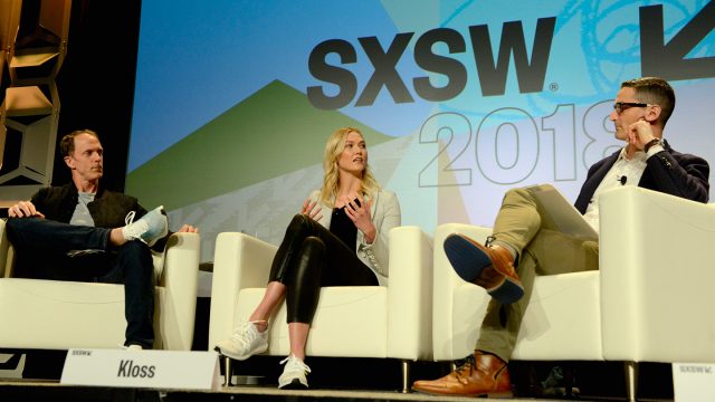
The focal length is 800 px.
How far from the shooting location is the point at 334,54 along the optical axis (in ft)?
13.0

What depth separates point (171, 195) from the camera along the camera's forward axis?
412 cm

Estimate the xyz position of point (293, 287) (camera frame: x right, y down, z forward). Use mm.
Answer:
(-219, 295, 2719)

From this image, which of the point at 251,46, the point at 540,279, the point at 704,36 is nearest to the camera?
the point at 540,279

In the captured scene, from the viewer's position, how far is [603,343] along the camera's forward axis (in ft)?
7.14

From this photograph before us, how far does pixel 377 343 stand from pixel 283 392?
1.98ft

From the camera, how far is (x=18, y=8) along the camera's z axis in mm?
4562

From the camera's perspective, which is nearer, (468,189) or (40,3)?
(468,189)

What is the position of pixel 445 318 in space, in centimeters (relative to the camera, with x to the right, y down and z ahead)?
(29, 39, 262)

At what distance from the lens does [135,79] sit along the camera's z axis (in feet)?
14.2

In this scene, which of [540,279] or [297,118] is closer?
[540,279]

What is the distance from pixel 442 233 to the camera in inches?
106

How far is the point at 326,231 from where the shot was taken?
2.92 metres

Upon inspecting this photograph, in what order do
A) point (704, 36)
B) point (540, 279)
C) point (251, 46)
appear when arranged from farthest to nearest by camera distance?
point (251, 46)
point (704, 36)
point (540, 279)

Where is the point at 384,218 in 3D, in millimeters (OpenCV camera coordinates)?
(111, 70, 3244)

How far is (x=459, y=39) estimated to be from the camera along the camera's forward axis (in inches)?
148

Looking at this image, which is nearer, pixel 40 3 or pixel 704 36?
pixel 704 36

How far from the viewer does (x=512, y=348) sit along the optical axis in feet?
7.68

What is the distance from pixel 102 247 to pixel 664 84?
6.93ft

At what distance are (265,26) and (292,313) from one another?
1.94 meters

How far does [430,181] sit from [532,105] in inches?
22.7

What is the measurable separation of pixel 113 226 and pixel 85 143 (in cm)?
46

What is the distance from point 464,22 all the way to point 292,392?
7.24 ft
